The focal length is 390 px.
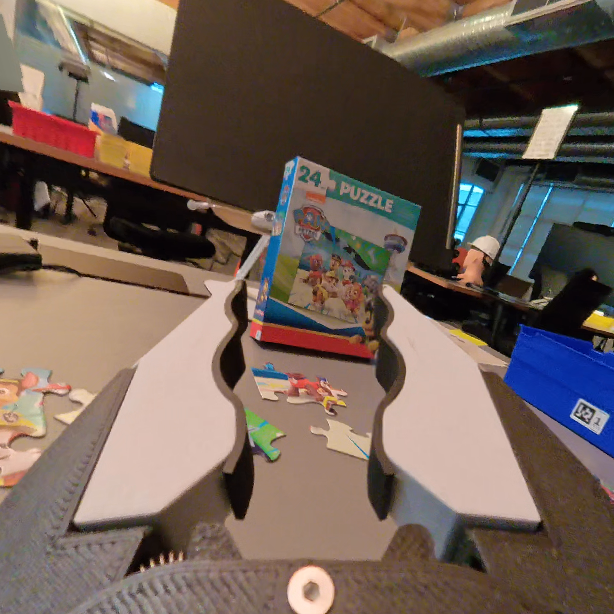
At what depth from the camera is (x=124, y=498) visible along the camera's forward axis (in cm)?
6.4

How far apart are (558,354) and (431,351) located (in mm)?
553

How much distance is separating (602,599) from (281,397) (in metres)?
0.315

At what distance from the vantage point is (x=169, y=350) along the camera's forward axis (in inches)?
3.93

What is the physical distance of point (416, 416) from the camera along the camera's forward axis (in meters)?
0.079

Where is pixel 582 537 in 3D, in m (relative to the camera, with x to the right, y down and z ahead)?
(0.043, 0.036, 0.057)

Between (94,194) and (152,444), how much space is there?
1.990 metres

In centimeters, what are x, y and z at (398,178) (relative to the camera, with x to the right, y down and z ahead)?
(14.0, -19.0, 59.6)

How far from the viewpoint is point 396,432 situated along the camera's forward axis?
76mm

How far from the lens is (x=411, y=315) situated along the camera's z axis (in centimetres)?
11.4

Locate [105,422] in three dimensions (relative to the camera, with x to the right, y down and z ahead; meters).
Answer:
(-0.041, 0.024, 0.079)

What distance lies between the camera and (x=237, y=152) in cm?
48.1

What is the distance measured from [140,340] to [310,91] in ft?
1.280

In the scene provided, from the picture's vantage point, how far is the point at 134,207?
2.088 m

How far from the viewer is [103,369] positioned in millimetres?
310

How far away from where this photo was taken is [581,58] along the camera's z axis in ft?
13.808
